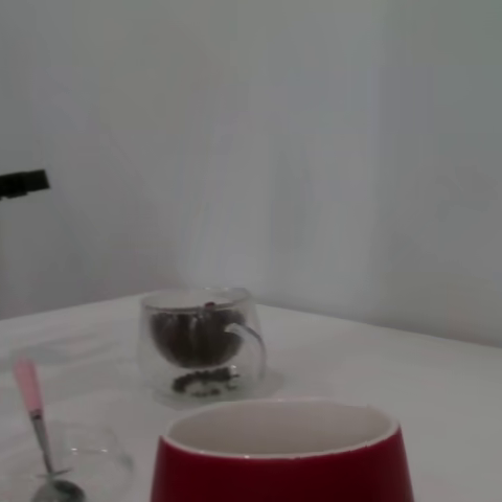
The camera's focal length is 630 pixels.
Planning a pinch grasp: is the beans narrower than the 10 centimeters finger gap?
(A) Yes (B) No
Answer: (A)
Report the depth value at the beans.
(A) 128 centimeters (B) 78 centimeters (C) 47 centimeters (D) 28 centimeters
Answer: (C)
